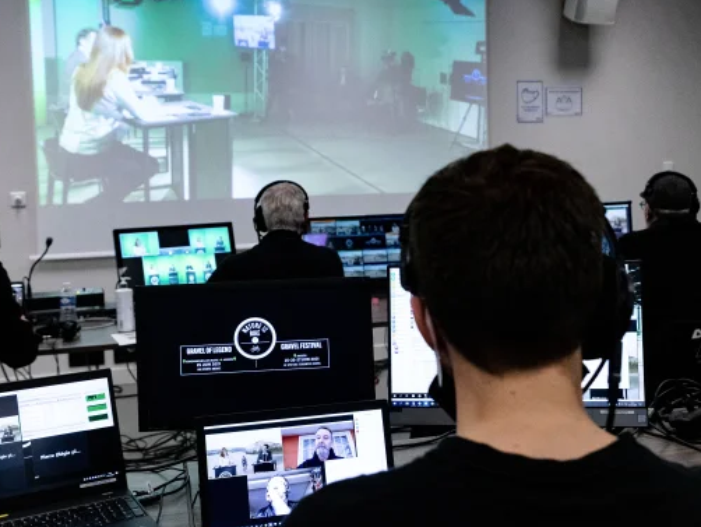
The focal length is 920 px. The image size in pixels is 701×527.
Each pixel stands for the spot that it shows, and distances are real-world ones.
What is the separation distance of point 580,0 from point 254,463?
4884mm

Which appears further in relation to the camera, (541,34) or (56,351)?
(541,34)

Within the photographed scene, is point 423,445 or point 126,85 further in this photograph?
point 126,85

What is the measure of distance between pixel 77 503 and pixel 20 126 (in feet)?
12.6

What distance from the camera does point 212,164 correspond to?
5651 mm

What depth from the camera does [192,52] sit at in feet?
17.9

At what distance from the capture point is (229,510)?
166 centimetres

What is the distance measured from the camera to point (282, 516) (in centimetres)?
167

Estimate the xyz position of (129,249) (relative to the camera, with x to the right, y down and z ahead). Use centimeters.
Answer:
(-97, -6, 406)

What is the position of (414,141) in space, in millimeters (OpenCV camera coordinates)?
(416, -795, 6004)

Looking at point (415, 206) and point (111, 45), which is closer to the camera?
point (415, 206)

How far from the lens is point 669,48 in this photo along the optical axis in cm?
632

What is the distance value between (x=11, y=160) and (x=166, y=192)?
882 mm

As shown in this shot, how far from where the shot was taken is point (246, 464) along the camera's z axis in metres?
1.68

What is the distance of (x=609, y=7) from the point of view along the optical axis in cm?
582

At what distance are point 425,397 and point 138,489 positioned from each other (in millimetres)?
661

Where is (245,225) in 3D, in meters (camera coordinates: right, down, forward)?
(-0.65, -0.23, 5.69)

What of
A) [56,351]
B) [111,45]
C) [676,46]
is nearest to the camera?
[56,351]

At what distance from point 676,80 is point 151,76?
3.59 meters

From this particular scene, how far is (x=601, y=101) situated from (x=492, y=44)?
0.89 m

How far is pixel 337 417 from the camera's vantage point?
5.67 feet

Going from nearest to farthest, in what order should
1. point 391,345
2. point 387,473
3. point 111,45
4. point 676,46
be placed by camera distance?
point 387,473 → point 391,345 → point 111,45 → point 676,46

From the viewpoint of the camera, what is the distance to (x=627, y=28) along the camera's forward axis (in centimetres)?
622
